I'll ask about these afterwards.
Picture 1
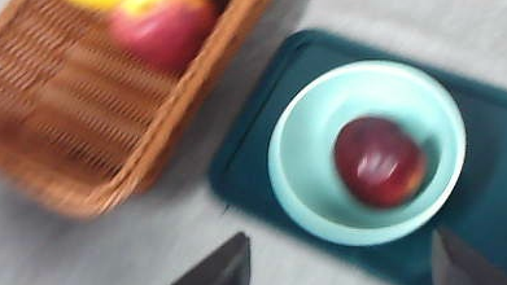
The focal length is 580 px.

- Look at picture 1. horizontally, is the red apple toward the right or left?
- Right.
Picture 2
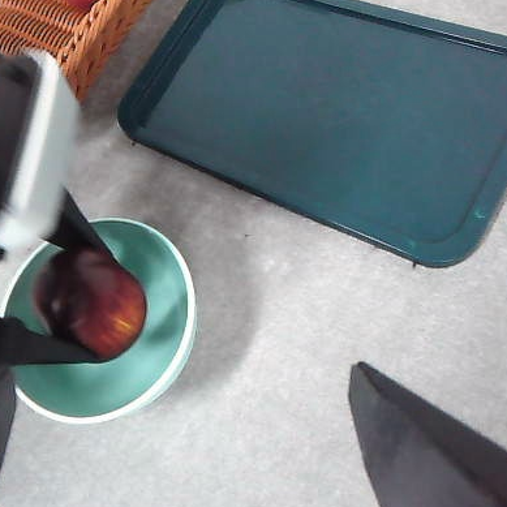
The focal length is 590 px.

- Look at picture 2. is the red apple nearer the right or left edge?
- Left.
